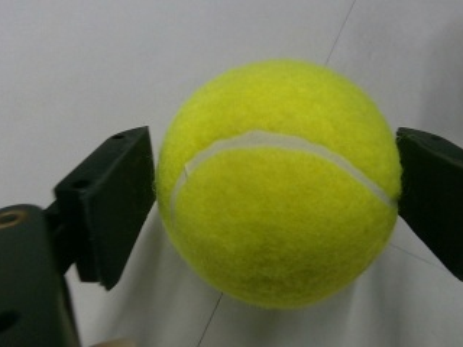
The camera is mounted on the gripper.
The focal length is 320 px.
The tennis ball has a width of 0.051 m.
